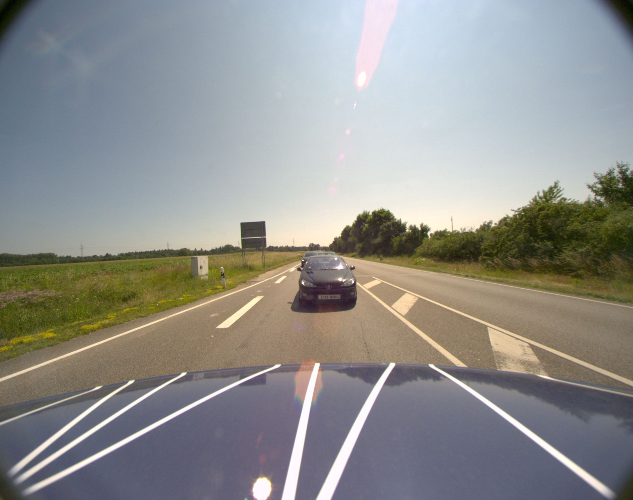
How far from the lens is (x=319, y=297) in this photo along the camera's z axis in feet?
18.5

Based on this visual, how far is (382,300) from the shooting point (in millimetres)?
7154

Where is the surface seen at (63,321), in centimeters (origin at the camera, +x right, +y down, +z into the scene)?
(-685, 185, 598)

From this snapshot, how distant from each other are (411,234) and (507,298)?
2590 centimetres

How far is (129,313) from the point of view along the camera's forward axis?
7159mm

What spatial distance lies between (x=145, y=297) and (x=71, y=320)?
3325 millimetres

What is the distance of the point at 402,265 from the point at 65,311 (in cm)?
2163

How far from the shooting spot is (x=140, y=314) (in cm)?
653

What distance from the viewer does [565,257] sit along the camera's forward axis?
1109cm

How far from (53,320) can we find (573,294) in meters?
15.3

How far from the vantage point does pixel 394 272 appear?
50.0 feet

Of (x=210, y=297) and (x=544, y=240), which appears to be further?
(x=544, y=240)

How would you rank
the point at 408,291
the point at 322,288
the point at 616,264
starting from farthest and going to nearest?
the point at 616,264 → the point at 408,291 → the point at 322,288

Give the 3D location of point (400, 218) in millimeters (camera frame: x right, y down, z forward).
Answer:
(14373, -5890, 38632)

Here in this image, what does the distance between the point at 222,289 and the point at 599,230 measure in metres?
18.6

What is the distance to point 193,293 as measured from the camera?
31.8 feet

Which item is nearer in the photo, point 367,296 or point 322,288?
point 322,288

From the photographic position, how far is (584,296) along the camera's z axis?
6.68 metres

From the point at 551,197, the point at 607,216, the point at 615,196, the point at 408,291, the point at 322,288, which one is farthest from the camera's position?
the point at 551,197

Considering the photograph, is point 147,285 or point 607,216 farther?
point 607,216

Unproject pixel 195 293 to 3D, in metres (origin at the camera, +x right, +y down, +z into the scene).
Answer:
(-5.33, 1.78, 9.71)

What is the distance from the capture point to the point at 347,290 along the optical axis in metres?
6.06

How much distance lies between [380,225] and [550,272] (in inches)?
1402
